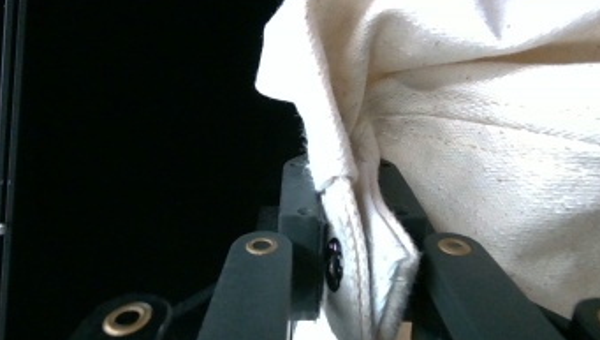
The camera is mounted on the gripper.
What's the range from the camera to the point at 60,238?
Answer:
Roughly 97.1 cm.
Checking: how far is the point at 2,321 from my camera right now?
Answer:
Roughly 92.7 cm.
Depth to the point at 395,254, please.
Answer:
Roughly 7.3 cm.
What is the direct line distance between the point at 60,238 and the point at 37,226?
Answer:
Roughly 6.1 cm.
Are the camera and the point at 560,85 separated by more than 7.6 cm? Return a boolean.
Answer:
True
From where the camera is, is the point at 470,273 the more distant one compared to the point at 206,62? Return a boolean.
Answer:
False
